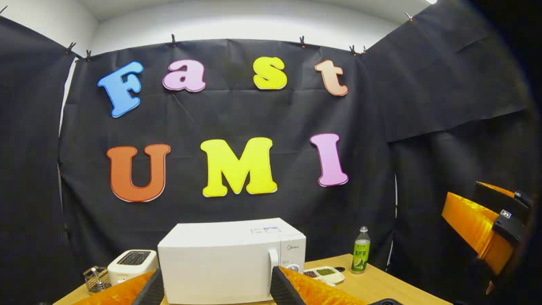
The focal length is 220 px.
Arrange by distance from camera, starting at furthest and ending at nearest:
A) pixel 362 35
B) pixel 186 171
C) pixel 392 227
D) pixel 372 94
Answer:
pixel 362 35 → pixel 372 94 → pixel 392 227 → pixel 186 171

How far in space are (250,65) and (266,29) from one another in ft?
1.438

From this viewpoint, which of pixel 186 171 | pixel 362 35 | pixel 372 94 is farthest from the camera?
pixel 362 35

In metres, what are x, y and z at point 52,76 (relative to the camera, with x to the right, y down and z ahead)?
(-1.094, -0.539, 0.653)

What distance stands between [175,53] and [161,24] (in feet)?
1.517

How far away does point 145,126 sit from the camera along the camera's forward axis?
2.942 feet

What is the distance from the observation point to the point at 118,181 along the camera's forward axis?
0.804 meters

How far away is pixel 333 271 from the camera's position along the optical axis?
0.696 m

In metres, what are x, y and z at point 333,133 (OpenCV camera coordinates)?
(0.330, -0.114, 1.103)

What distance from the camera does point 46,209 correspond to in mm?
560

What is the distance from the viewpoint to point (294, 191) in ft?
3.257

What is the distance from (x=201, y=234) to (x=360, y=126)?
3.358ft

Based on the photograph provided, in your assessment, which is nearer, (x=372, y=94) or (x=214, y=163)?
(x=214, y=163)

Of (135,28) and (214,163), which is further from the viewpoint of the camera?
(135,28)

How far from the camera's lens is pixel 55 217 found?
23.72 inches

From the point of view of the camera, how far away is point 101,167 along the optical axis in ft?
2.596

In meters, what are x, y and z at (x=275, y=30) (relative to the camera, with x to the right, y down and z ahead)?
(0.085, -0.938, 1.276)

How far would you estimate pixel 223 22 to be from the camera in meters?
1.210

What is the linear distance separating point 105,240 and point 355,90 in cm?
161.5

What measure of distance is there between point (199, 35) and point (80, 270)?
1.703 meters

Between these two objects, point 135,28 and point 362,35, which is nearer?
point 135,28

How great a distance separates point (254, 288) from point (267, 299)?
75 mm

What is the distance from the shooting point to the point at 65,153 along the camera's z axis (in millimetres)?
727
